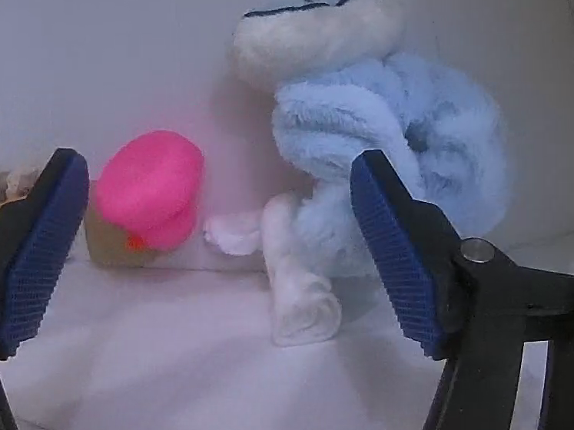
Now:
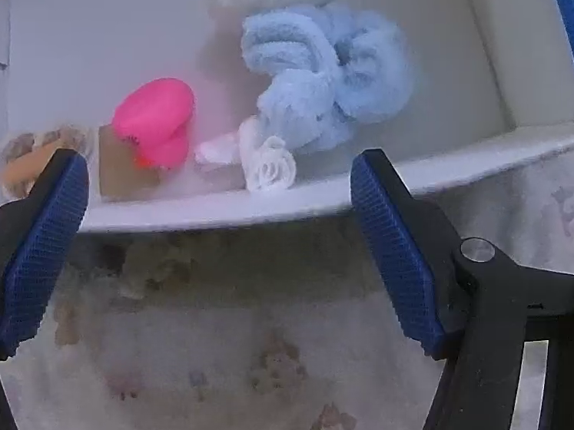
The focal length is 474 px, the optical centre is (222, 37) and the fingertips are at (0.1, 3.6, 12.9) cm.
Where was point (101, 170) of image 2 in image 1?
[88, 238]
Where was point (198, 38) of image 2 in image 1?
[213, 72]
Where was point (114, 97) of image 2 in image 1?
[104, 143]
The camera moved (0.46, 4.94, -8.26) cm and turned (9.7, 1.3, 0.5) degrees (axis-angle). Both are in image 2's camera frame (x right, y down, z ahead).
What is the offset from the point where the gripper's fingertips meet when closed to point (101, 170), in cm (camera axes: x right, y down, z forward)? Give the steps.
Same point in image 1: (88, 238)
Lens distortion: noticeable, but triangulation still works here
Without the rotation = (88, 238) rotated by (-9.7, -1.3, -0.5) degrees = (65, 344)
Shift in y = 344 - 170 = 174 px
Pixels from centre = 344 - 37 = 307 px
Depth = (focal length * move down - pixels from centre * move ahead) / shift = (474 * 4.94 - 307 * (-8.26)) / 174 = (2341.56 - (-2535.82)) / 174 = 4877.38 / 174 = 28.0 cm
Right of the camera ~ -7.5 cm
Down from the camera ~ 8.3 cm
Offset = (right, down, depth) - fingertips = (-7.5, 8.3, 28.0) - (0.1, 3.6, 12.9) = (-7.6, 4.7, 15.1) cm
Between the fingers? no
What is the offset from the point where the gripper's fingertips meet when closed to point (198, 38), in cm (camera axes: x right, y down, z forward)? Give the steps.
Same point in image 1: (213, 72)
Lens distortion: small
Without the rotation = (213, 72) rotated by (-9.7, -1.3, -0.5) degrees = (202, 155)
Shift in y = 155 - 38 = 117 px
Pixels from centre = 155 - 37 = 118 px
Depth = (focal length * move down - pixels from centre * move ahead) / shift = (474 * 4.94 - 118 * (-8.26)) / 117 = (2341.56 - (-974.68)) / 117 = 3316.24 / 117 = 28.3 cm
Right of the camera = (x - centre x) * depth / focal length = (198 - 222) * 28.3 / 474 = -1.4 cm
Down from the camera = (y - centre y) * depth / focal length = (38 - 37) * 28.3 / 474 = 0.1 cm
Offset = (right, down, depth) - fingertips = (-1.4, 0.1, 28.3) - (0.1, 3.6, 12.9) = (-1.5, -3.5, 15.4) cm
Between the fingers? no
